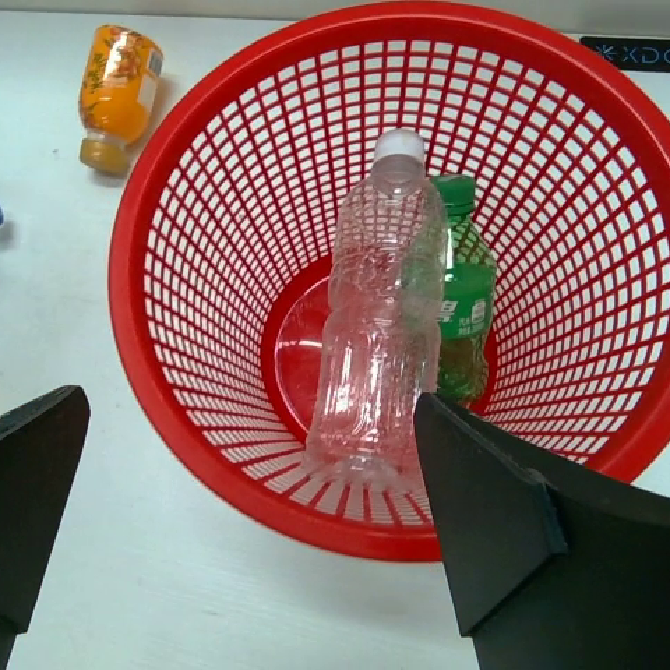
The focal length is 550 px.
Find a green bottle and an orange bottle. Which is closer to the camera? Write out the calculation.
Green bottle: pixel (465, 314), depth ≈ 33.6 cm
Orange bottle: pixel (122, 76), depth ≈ 47.7 cm
Comparison: 33.6 < 47.7
Closer: green bottle
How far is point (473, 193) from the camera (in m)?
0.326
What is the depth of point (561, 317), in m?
0.313
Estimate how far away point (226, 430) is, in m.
0.269
